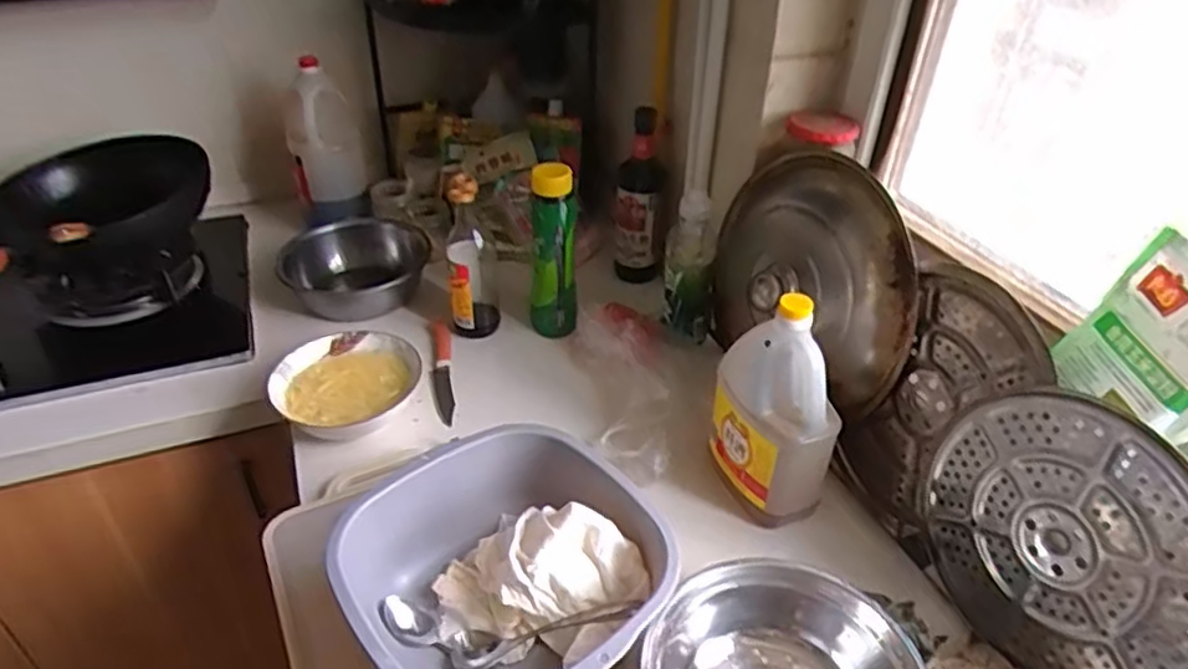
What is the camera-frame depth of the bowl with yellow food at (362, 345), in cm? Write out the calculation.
Edges: (266, 384), (418, 383)
Real size across the view ≈ 18.2 cm
Size in the image = sqrt((418 - 266)^2 + (384 - 383)^2) = 152 px
Focal length ≈ 750 px
Distance = focal length * real size / size in the image = 750 * 18.2 / 152 = 89.8 cm
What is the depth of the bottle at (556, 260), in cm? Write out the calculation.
Edges: (553, 162), (553, 338)
Real size across the view ≈ 23.9 cm
Size in the image = 338 - 162 = 176 px
Distance = focal length * real size / size in the image = 750 * 23.9 / 176 = 101.8 cm
